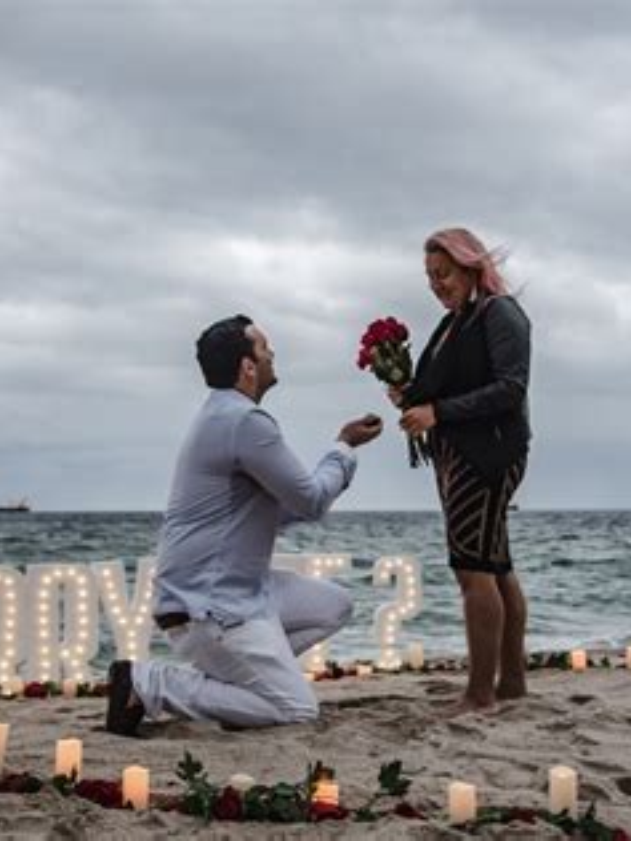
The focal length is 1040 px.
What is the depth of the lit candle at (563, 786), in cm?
318.8
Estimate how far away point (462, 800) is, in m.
3.102
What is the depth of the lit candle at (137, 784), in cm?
331.6
